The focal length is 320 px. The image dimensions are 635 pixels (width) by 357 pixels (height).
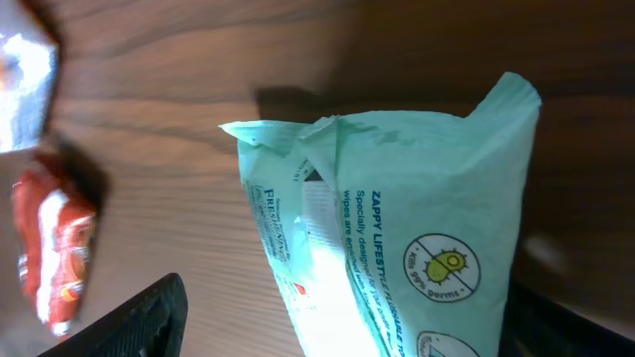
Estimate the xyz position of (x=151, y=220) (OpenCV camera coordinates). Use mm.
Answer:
(-82, 22, 160)

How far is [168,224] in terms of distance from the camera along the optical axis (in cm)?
15.5

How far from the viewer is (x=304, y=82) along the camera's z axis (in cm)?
9.9

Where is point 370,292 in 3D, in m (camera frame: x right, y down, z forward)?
(0.013, 0.026, 0.072)

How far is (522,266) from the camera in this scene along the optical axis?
87 mm

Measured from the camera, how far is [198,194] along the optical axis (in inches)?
5.41

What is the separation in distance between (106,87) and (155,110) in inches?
1.24

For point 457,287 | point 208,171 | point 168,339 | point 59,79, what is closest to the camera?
point 457,287

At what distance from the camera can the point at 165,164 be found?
5.56 inches

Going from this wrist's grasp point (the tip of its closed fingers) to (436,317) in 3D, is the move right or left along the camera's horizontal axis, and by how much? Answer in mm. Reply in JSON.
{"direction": "right", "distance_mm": 25}

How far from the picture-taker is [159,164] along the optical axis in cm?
14.3

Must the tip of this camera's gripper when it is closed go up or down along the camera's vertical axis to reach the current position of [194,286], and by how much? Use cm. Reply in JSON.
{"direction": "down", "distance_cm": 2.0}

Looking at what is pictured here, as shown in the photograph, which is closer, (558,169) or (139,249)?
(558,169)

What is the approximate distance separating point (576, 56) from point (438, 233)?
0.049 meters

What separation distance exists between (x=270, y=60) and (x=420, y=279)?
0.077 m

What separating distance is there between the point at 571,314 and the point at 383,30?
7.6 centimetres

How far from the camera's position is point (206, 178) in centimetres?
13.2

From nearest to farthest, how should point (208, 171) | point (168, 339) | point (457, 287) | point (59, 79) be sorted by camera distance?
point (457, 287)
point (168, 339)
point (208, 171)
point (59, 79)

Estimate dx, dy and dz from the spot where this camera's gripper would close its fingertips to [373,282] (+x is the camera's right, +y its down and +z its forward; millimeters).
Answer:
(13, -12, -24)

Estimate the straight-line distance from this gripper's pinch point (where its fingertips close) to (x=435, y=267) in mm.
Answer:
44

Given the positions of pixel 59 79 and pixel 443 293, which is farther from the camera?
pixel 59 79

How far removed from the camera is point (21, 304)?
1.005ft

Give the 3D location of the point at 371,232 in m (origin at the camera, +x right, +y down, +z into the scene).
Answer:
(0.012, 0.011, 0.067)

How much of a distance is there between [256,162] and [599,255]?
0.302 ft

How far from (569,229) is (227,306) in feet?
0.450

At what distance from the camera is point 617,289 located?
7.8 centimetres

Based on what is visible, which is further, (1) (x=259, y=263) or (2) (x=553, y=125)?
(1) (x=259, y=263)
